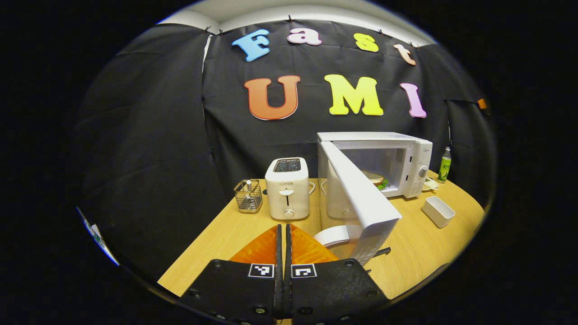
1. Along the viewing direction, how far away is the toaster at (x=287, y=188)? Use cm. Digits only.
34.8
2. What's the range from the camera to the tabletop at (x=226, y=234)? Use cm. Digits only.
31.4
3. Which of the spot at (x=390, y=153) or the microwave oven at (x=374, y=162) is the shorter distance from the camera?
spot at (x=390, y=153)
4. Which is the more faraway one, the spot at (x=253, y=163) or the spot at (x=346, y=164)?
spot at (x=253, y=163)
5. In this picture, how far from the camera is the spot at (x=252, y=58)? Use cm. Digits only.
60.0
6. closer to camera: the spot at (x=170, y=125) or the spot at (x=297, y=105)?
spot at (x=170, y=125)
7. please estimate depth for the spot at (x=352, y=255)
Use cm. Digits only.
9.3
